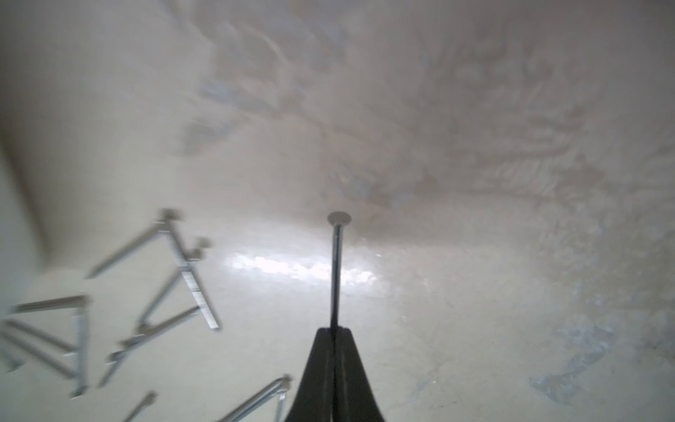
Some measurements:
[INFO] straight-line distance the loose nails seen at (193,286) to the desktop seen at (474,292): 17.0 cm
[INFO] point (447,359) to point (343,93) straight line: 16.2 cm
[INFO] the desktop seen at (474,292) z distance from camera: 13.6 cm
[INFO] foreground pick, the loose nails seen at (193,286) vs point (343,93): point (343,93)
